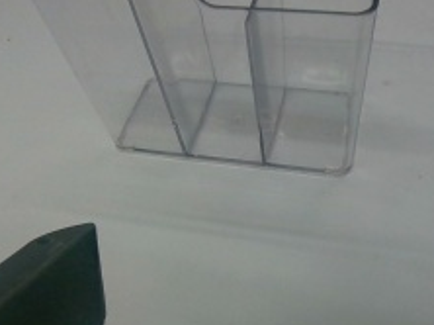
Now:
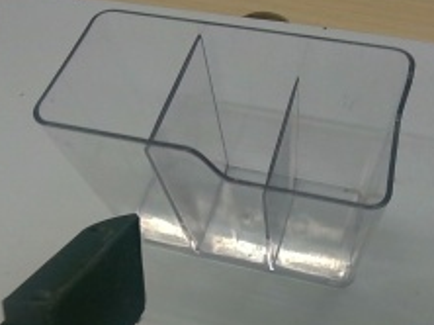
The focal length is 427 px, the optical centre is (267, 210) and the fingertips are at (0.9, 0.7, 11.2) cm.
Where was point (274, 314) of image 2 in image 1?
[269, 205]
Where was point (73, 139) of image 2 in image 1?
out of view
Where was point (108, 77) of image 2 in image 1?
out of view
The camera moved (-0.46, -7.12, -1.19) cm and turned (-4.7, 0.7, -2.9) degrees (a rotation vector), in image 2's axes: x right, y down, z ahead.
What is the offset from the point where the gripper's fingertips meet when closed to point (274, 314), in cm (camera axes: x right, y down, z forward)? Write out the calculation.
In image 1: (269, 205)
Lens distortion: small
Without the rotation = (269, 205) rotated by (4.7, -0.7, 2.9) degrees = (265, 170)
Parallax in y = 170 - 314 = -144 px
Pixels from centre = 170 - 210 = -40 px
Depth = (focal length · move down - pixels from centre · move ahead) / parallax = (427 · (-7.12) - (-40) · (-1.19)) / (-144) = (-3040.24 - 47.6) / (-144) = -3087.84 / (-144) = 21.4 cm
Right of the camera = (x - centre x) · depth / focal length = (274 - 267) · 21.4 / 427 = 0.4 cm
Down from the camera = (y - centre y) · depth / focal length = (314 - 210) · 21.4 / 427 = 5.2 cm
From the fingertips = (right, down, depth) - fingertips = (0.4, 5.2, 21.4) - (0.9, 0.7, 11.2) = (-0.5, 4.5, 10.2) cm
If I closed now, would that point be between the fingertips? no
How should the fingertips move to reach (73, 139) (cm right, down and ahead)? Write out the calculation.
In image 1: out of view, so can't triangulate
Depth ≈ 15.3 cm
Right of the camera = (x - centre x) · depth / focal length = (73 - 267) · 15.3 / 427 = -7.0 cm
Down from the camera = (y - centre y) · depth / focal length = (139 - 210) · 15.3 / 427 = -2.5 cm
From the fingertips = (right, down, depth) - fingertips = (-7.0, -2.5, 15.3) - (0.9, 0.7, 11.2) = (-7.9, -3.2, 4.1) cm
If I closed now, would that point be between the fingertips? no
